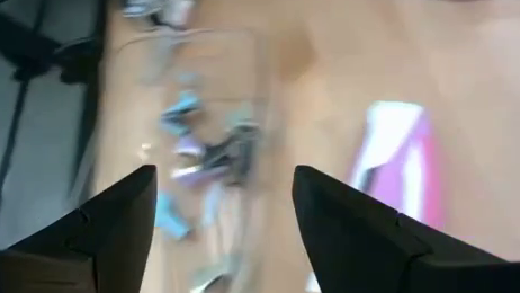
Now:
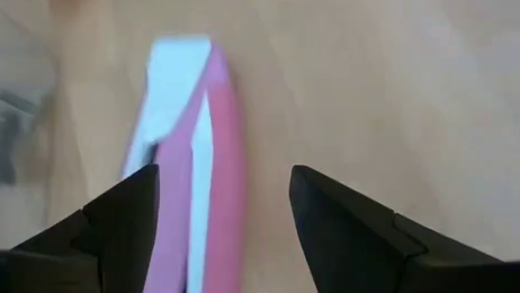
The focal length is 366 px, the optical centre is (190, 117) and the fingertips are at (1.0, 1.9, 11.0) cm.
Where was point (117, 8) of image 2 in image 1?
[332, 82]
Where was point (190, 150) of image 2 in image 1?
[400, 176]
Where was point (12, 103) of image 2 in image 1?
[252, 133]
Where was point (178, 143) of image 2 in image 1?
[391, 171]
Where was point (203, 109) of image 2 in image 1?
[410, 151]
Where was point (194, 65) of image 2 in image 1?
[405, 123]
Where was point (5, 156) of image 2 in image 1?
[241, 167]
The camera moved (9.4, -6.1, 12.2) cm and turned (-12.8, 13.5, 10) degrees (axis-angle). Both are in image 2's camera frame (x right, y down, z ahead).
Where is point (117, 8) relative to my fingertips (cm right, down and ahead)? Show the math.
In image 1: (332, 82)
Lens distortion: small
Without the rotation = (332, 82) rotated by (12.8, -13.5, -10) degrees = (229, -16)
Disparity in x = 229 − 117 = 112 px
Pixels from centre = 229 − 190 = 39 px
Depth = (focal length × move right − pixels from centre × move ahead) ÷ disparity = (366 × 9.4 − 39 × 12.2) ÷ 112 = (3440.4 − 475.8) ÷ 112 = 2964.6 ÷ 112 = 26.5 cm
Right of the camera = (x − centre x) × depth ÷ focal length = (117 − 190) × 26.5 ÷ 366 = -5.3 cm
Down from the camera = (y − centre y) × depth ÷ focal length = (8 − 117) × 26.5 ÷ 366 = -7.9 cm
From the fingertips = (right, down, depth) − fingertips = (-5.3, -7.9, 26.5) − (1.0, 1.9, 11.0) = (-6.3, -9.8, 15.5) cm
Would the fingertips close on that exact spot? no
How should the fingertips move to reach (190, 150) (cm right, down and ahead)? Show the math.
In image 1: (400, 176)
Lens distortion: small
Without the rotation = (400, 176) rotated by (12.8, -13.5, -10) degrees = (297, 65)
Disparity in x = 297 − 190 = 107 px
Pixels from centre = 297 − 190 = 107 px
Depth = (focal length × move right − pixels from centre × move ahead) ÷ disparity = (366 × 9.4 − 107 × 12.2) ÷ 107 = (3440.4 − 1305.4) ÷ 107 = 2135 ÷ 107 = 20.0 cm
Right of the camera = (x − centre x) × depth ÷ focal length = (190 − 190) × 20.0 ÷ 366 = 0.0 cm
Down from the camera = (y − centre y) × depth ÷ focal length = (150 − 117) × 20.0 ÷ 366 = 1.8 cm
From the fingertips = (right, down, depth) − fingertips = (0.0, 1.8, 20.0) − (1.0, 1.9, 11.0) = (-1.0, -0.1, 9.0) cm
Would the fingertips close on that exact spot? no
